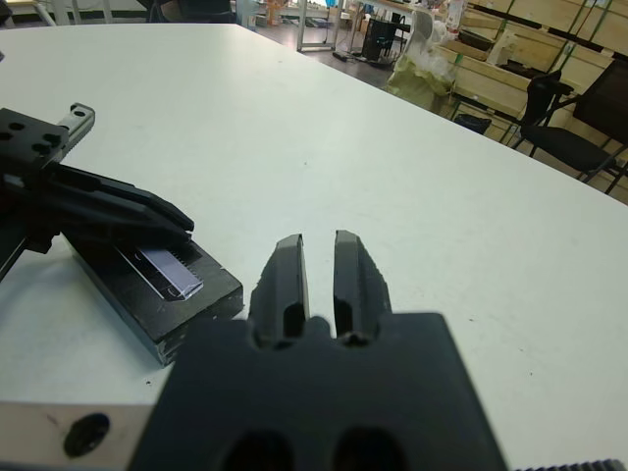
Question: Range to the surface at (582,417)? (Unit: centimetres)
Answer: 17.9 centimetres

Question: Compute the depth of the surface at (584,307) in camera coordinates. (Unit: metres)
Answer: 0.252 metres

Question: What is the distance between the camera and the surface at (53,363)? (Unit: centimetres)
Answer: 14.6 centimetres

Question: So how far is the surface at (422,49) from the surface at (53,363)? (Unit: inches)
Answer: 105.1 inches

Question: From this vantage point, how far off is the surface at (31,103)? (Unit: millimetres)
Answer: 327 millimetres

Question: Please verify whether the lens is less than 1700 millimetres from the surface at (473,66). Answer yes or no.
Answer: no

